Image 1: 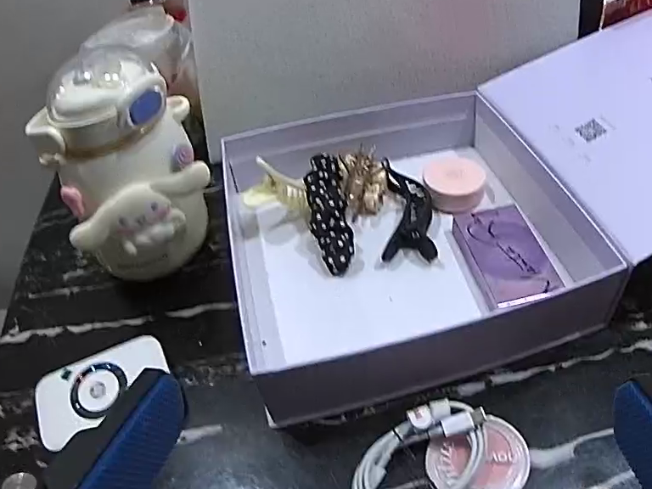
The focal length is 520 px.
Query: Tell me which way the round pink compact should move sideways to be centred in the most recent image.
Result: left
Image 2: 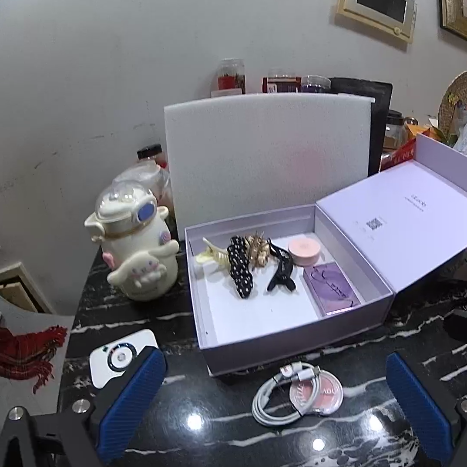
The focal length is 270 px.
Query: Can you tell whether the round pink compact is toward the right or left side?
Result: right
